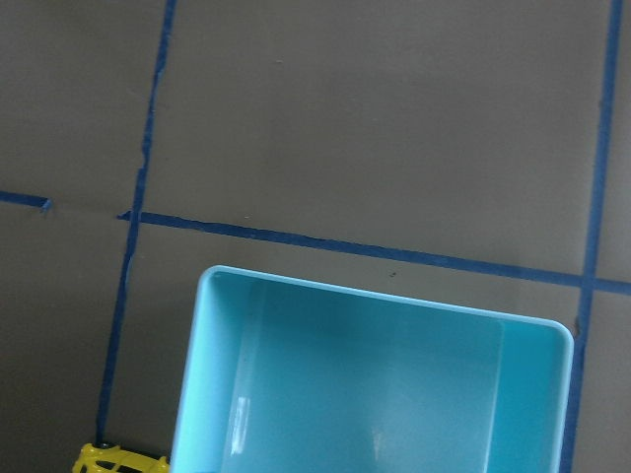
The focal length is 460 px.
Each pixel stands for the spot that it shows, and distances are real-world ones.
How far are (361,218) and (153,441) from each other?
0.279 meters

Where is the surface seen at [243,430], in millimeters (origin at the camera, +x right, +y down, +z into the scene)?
(-66, 175, 407)

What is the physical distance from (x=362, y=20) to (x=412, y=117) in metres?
0.104

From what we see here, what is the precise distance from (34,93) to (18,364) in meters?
0.268

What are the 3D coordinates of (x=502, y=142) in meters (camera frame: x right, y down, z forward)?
(0.163, -0.081, 0.401)

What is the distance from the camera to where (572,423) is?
379mm

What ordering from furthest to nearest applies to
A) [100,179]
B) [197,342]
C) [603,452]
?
1. [100,179]
2. [603,452]
3. [197,342]

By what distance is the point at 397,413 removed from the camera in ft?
1.287

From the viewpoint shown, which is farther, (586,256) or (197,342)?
(586,256)

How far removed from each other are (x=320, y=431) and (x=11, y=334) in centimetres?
31.2

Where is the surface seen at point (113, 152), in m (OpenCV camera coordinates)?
(-0.196, -0.080, 0.441)

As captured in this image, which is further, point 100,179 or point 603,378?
point 100,179

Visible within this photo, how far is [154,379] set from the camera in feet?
1.382

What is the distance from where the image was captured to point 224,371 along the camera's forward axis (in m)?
0.383

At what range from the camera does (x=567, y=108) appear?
396mm

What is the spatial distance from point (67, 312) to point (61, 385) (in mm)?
69

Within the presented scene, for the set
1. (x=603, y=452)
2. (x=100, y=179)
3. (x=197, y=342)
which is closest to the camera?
(x=197, y=342)

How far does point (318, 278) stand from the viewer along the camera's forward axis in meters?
0.411

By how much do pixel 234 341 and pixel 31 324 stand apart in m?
0.207

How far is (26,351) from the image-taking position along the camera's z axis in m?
0.438

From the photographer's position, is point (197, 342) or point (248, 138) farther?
point (248, 138)

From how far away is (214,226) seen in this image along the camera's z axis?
1.396 ft

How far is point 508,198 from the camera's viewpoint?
0.397 metres
